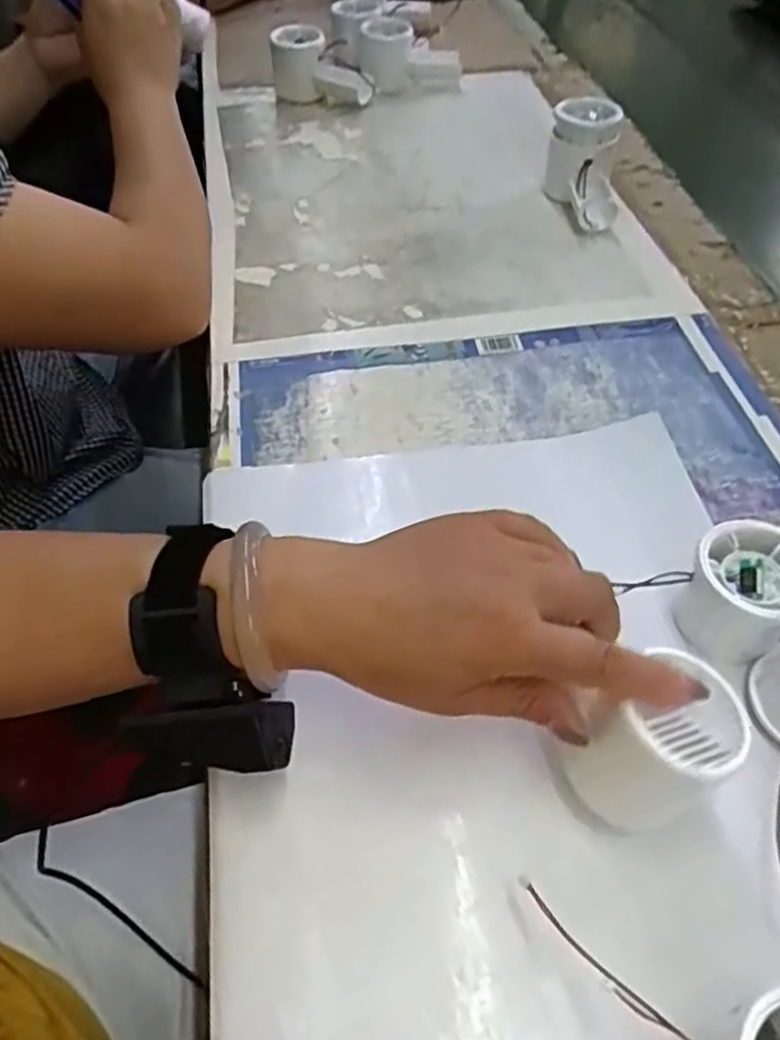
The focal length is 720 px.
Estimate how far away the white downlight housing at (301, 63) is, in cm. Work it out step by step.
Opposite edges: (297, 23), (297, 103)
True size: about 8.7 cm
Size in pixels = 103 - 23 = 80 px
Depth = focal length * true size / size in pixels = 720 * 8.7 / 80 = 78.3 cm
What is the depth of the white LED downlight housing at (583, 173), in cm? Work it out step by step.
Opposite edges: (593, 95), (584, 232)
True size: about 12.0 cm
Size in pixels = sqrt((593 - 584)^2 + (232 - 95)^2) = 137 px
Depth = focal length * true size / size in pixels = 720 * 12.0 / 137 = 63.1 cm
